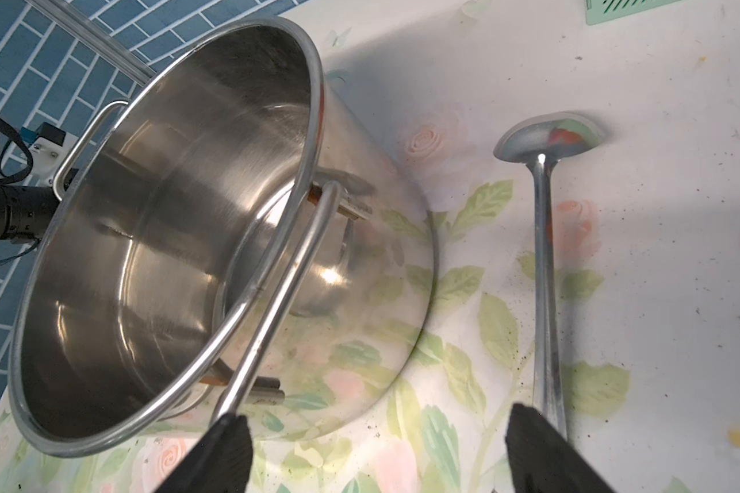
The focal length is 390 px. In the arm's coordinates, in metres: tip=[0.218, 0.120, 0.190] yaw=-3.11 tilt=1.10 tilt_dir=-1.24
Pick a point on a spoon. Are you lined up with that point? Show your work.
Spoon: pixel (544, 265)
Where the gripper would land if lowered straight down: (527, 446)
Error right in the picture ≈ 0.034 m
Error up in the picture ≈ 0.095 m
Picture right, in the arm's axes = (cos(yaw), sin(yaw)) = (cos(-3.11), sin(-3.11)) = (-1.000, -0.032)
Picture up, in the arm's axes = (-sin(yaw), cos(yaw)) = (0.032, -1.000)
Move = error right × picture right + error up × picture up = 0.034 × (-1.000, -0.032) + 0.095 × (0.032, -1.000) = (-0.031, -0.096) m
Goal = tip + move = (0.218, 0.120) + (-0.031, -0.096) = (0.187, 0.024) m
Length of the move = √((-0.031)² + (-0.096)²) = 0.101 m
Lined up (within 0.02 m)? 0.101 ≥ 0.02, so no
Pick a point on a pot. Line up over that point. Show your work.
Pot: pixel (168, 204)
Where the gripper would land if lowered straight down: (527, 446)
Error right in the picture ≈ -0.274 m
Error up in the picture ≈ 0.188 m
Picture right, in the arm's axes = (cos(yaw), sin(yaw)) = (cos(-3.11), sin(-3.11)) = (-1.000, -0.032)
Picture up, in the arm's axes = (-sin(yaw), cos(yaw)) = (0.032, -1.000)
Move = error right × picture right + error up × picture up = -0.274 × (-1.000, -0.032) + 0.188 × (0.032, -1.000) = (0.280, -0.179) m
Goal = tip + move = (0.218, 0.120) + (0.280, -0.179) = (0.498, -0.059) m
Length of the move = √(0.280² + (-0.179)²) = 0.332 m
Lined up before the move (within 0.02 m)? 0.332 ≥ 0.02, so no
